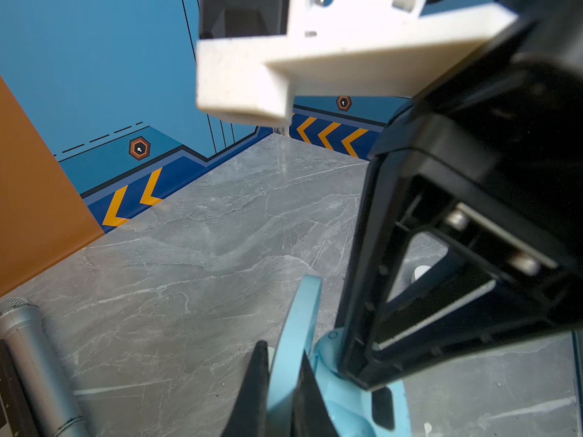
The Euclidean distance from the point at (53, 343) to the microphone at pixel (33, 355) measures 4.8 centimeters.
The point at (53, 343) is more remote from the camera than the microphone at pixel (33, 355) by 4.3 centimeters.
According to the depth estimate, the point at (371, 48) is 6.6 centimeters from the camera.
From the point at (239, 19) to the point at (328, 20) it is 2.8 centimeters.
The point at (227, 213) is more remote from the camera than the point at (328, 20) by 44.1 centimeters.
